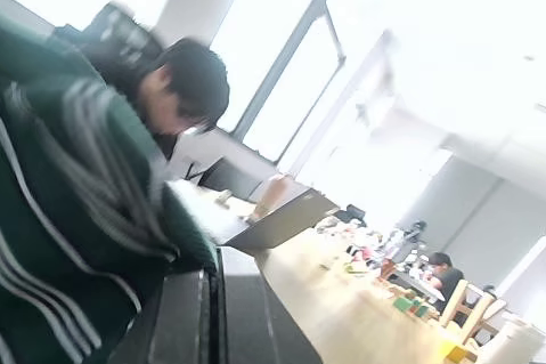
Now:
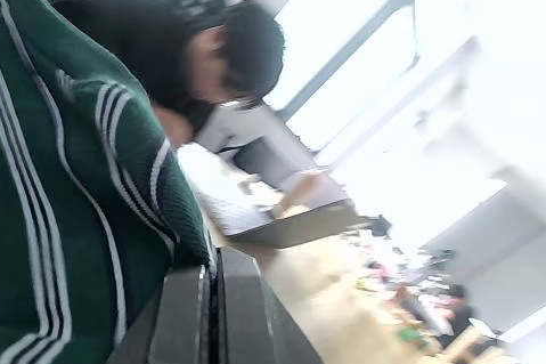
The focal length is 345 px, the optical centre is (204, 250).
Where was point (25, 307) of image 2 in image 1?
moved
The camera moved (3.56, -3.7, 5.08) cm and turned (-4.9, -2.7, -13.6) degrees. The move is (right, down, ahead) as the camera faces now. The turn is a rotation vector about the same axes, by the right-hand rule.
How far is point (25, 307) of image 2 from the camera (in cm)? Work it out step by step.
Match in image 1: it moved, so can't triangulate
Estimated depth ≈ 8.7 cm
